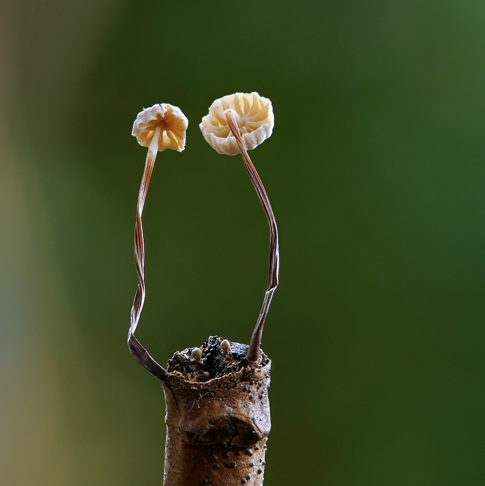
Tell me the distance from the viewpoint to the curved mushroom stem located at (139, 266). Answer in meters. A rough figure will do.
Looks like 0.06 m.
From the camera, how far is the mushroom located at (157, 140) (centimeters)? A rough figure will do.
About 6 cm from the camera.
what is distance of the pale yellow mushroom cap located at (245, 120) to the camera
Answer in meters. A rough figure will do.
0.06 m or so.
